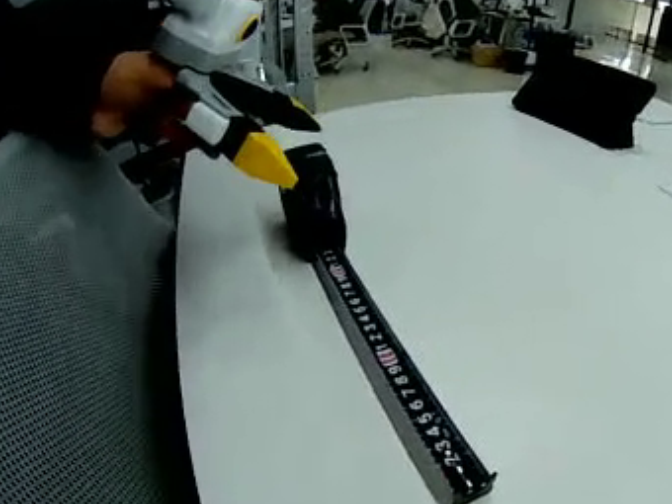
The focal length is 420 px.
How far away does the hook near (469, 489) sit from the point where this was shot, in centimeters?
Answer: 17.0 cm
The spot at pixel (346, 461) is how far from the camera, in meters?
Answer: 0.214 m
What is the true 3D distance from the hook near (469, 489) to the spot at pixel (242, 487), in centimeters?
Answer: 12.8 cm
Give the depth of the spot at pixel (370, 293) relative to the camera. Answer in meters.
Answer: 0.324 m
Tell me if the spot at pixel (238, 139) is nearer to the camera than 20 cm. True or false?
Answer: false
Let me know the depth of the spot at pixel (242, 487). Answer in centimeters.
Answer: 21.0 cm
